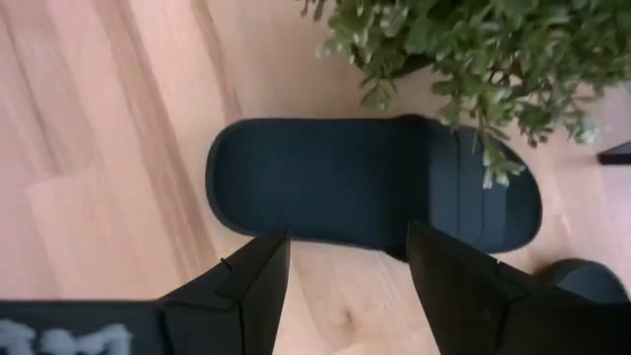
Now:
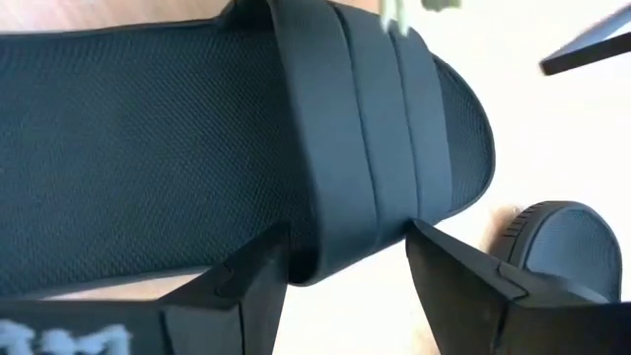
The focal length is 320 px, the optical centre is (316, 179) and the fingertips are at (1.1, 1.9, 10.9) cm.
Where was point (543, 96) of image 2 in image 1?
[596, 181]
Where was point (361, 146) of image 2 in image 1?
[453, 202]
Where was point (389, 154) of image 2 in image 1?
[466, 209]
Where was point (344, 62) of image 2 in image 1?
[452, 159]
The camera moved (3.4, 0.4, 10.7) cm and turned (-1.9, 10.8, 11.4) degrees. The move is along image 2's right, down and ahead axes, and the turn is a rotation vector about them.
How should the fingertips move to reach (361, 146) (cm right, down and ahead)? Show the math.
In image 1: (453, 202)
Lens distortion: small, but the point shifts too little to triangulate reliably
Depth by eye: about 10.0 cm
Right of the camera = (x - centre x) * depth / focal length = (361 - 316) * 10.0 / 320 = 1.4 cm
Down from the camera = (y - centre y) * depth / focal length = (146 - 179) * 10.0 / 320 = -1.0 cm
From the fingertips = (right, down, depth) - fingertips = (1.4, -1.0, 10.0) - (1.1, 1.9, 10.9) = (0.3, -2.9, -0.9) cm
Would the fingertips close on that exact spot? no
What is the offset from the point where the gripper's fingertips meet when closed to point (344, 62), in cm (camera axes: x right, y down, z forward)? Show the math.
In image 1: (452, 159)
Lens distortion: small
With the camera's turn undone = (452, 159) rotated by (1.9, -10.8, -11.4) degrees = (379, 130)
Shift in y = 130 - 62 = 68 px
Pixels from centre = 130 - 179 = -49 px
Depth = (focal length * move down - pixels from centre * move ahead) / shift = (320 * 0.4 - (-49) * 10.7) / 68 = (128 - (-524.3)) / 68 = 652.3 / 68 = 9.6 cm
Right of the camera = (x - centre x) * depth / focal length = (344 - 316) * 9.6 / 320 = 0.8 cm
Down from the camera = (y - centre y) * depth / focal length = (62 - 179) * 9.6 / 320 = -3.5 cm
From the fingertips = (right, down, depth) - fingertips = (0.8, -3.5, 9.6) - (1.1, 1.9, 10.9) = (-0.3, -5.4, -1.3) cm
Would the fingertips close on that exact spot? no
